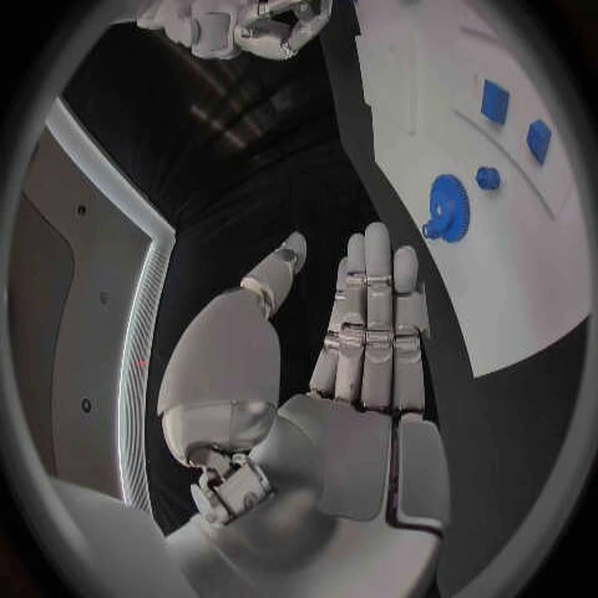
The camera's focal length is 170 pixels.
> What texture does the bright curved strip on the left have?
Fine parallel ridges
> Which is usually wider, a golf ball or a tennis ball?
A tennis ball
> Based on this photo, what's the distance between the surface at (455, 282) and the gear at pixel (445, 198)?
Estimated: 8.7 centimetres.
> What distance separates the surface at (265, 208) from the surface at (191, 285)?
Somewhere around 67.9 centimetres.
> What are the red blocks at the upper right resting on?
They're blue, on a white surface
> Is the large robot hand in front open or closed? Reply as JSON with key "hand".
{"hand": "open"}
